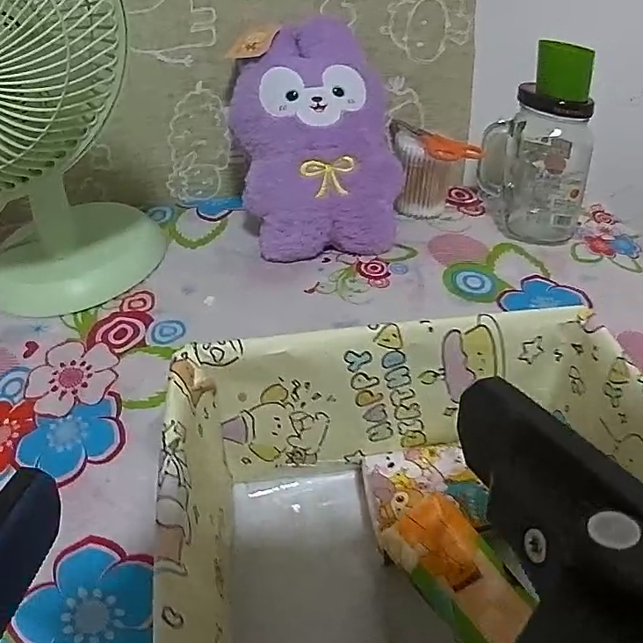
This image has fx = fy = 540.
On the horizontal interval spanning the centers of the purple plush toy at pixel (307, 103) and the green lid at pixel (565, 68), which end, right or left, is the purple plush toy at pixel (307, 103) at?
left
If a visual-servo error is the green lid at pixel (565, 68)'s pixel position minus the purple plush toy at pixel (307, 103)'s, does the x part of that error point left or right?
right
